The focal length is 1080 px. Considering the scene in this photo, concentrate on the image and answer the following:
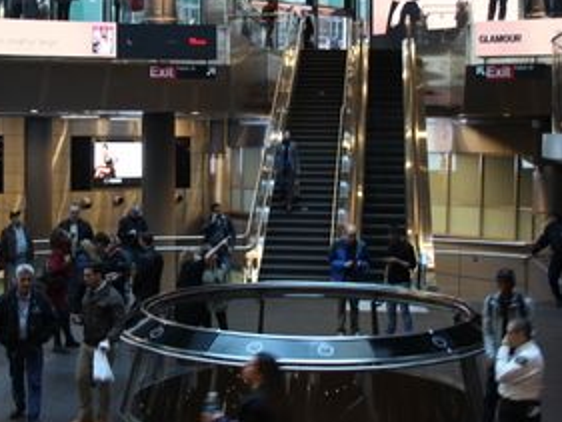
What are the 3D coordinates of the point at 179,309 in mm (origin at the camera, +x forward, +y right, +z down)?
(12797, -1212, 1159)

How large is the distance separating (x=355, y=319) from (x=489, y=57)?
11.2 m

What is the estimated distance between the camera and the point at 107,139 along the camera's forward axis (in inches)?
1287

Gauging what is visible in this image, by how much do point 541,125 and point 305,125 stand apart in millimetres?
10689

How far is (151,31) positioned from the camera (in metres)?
23.3

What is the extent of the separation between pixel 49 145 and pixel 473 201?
13.5 metres

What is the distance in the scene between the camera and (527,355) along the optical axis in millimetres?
7955

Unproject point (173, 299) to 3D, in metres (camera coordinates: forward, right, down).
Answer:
(12.33, -1.24, 1.00)

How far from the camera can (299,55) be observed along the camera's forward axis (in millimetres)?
25127

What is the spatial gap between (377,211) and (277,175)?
188 centimetres

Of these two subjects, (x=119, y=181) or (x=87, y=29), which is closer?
(x=87, y=29)

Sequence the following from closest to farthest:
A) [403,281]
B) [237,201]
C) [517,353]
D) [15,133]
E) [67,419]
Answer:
[517,353] → [67,419] → [403,281] → [15,133] → [237,201]

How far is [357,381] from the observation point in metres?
11.1

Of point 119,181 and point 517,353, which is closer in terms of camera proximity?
point 517,353

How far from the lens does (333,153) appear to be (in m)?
21.0

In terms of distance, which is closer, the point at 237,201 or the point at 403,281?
the point at 403,281

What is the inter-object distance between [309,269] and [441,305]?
5.80 meters

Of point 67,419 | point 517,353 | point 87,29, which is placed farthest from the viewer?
point 87,29

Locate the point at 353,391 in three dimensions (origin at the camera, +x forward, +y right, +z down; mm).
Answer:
(10949, 716, 1800)

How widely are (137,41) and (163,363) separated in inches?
530

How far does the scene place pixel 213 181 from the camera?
35.6m

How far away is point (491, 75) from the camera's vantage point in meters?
23.9

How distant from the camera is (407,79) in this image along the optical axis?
22725 millimetres
